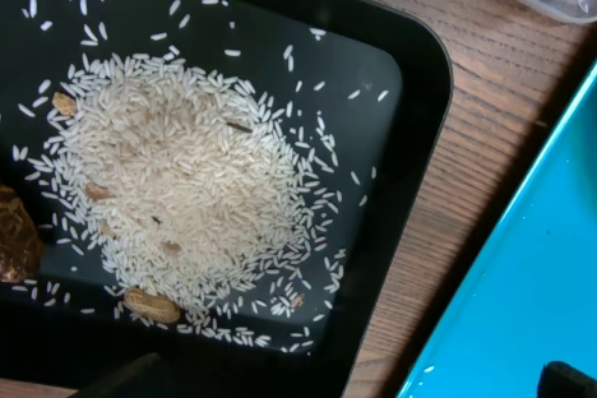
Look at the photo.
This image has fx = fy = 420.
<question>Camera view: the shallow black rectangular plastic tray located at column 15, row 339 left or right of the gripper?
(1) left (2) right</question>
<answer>1</answer>
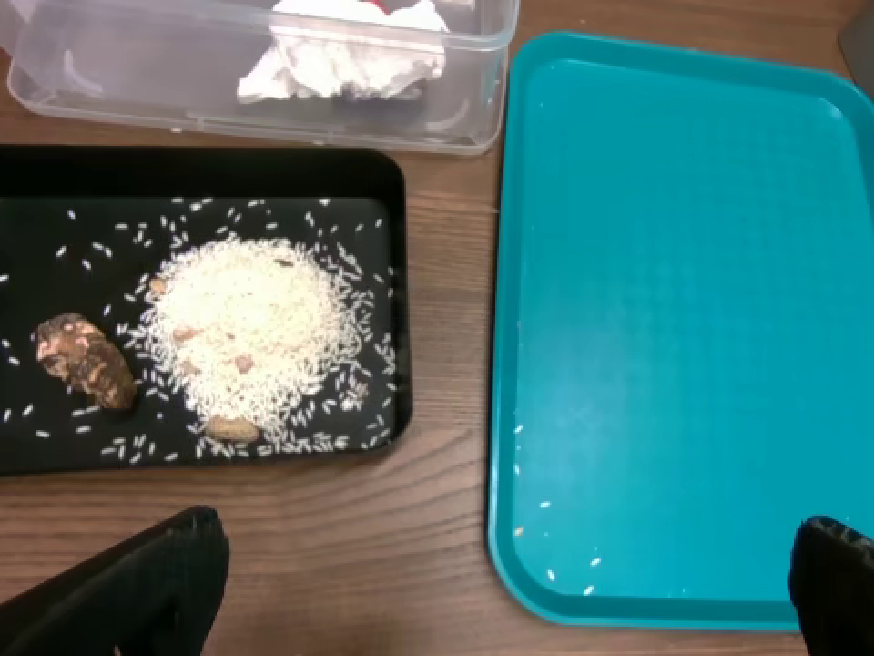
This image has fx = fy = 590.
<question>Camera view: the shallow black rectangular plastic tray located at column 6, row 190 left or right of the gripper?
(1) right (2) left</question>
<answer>2</answer>
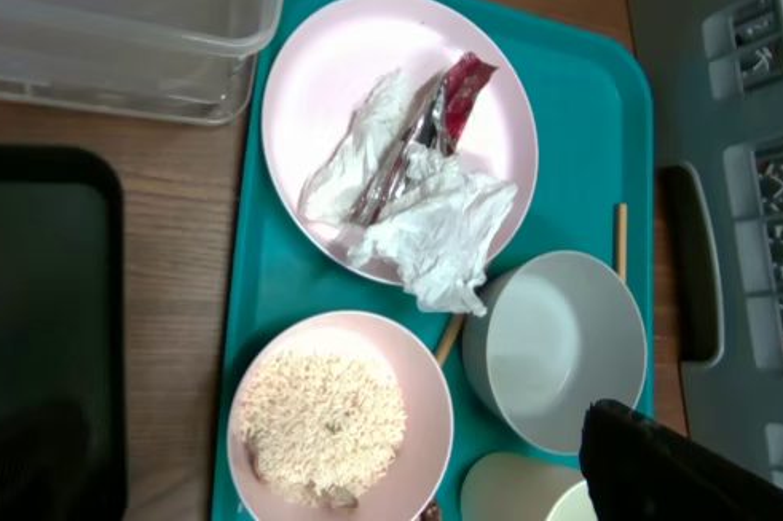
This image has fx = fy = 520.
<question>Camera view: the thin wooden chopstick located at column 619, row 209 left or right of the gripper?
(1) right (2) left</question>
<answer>1</answer>
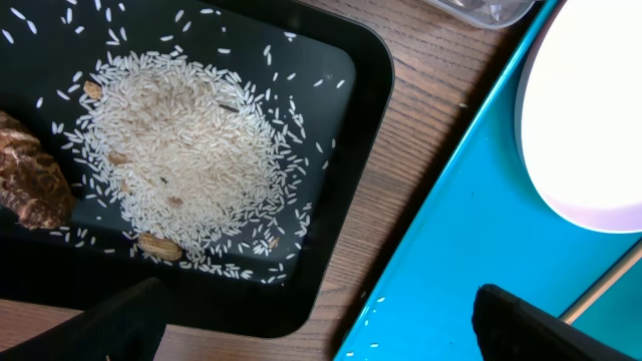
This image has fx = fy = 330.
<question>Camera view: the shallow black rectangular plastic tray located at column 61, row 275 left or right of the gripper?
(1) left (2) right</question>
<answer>1</answer>
